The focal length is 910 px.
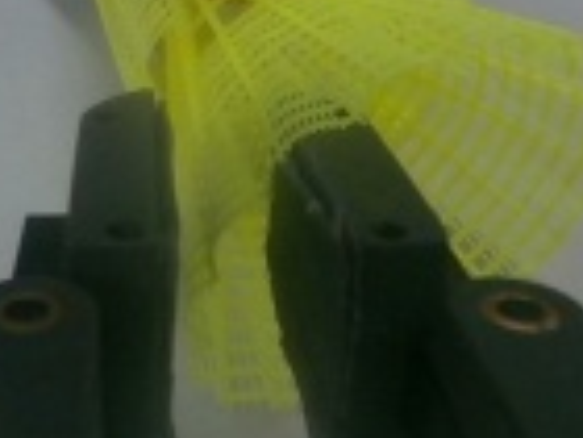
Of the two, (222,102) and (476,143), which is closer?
(222,102)

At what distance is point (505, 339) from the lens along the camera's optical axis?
0.234ft

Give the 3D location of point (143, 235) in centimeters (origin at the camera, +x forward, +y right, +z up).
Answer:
(7.6, -1.3, -0.1)

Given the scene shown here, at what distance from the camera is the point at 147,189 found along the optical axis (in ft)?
0.272

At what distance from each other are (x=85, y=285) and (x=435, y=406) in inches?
1.19

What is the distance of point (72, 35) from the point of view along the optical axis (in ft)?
0.562

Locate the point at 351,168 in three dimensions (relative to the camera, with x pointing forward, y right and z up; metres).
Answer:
(0.087, 0.005, 0.005)

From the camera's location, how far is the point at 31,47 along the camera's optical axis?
0.556 feet

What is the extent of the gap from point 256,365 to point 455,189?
4.3 cm

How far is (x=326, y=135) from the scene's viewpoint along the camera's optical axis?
9.4cm

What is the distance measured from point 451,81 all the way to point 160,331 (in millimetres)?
75

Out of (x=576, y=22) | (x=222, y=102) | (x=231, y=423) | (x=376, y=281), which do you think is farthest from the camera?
(x=576, y=22)

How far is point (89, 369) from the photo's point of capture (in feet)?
0.212

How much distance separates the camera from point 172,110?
116 mm

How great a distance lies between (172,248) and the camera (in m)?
0.080

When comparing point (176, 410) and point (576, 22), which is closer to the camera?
point (176, 410)

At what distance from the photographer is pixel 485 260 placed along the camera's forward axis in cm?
14.6

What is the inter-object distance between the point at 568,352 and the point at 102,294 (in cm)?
3.6

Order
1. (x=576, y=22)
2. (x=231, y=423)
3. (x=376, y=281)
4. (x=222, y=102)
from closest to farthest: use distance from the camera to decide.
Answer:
(x=376, y=281)
(x=222, y=102)
(x=231, y=423)
(x=576, y=22)

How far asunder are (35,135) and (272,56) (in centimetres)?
6.3

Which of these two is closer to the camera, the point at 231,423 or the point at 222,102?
the point at 222,102

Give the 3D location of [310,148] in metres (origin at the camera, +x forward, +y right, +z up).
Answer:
(0.091, 0.002, 0.007)

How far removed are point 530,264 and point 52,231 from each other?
8.4 centimetres
